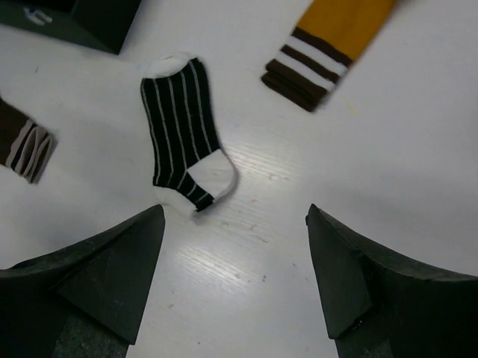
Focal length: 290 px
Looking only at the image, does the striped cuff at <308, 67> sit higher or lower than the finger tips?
Higher.
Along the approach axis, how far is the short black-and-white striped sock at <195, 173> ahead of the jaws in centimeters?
12.6 centimetres.
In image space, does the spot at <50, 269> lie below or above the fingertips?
Below.
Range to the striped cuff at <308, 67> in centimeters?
30.7 centimetres.
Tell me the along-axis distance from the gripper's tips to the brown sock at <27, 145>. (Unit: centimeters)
19.9 centimetres.
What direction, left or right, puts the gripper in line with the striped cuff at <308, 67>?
Right.
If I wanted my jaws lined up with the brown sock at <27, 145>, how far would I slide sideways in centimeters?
29.0 centimetres to the left.
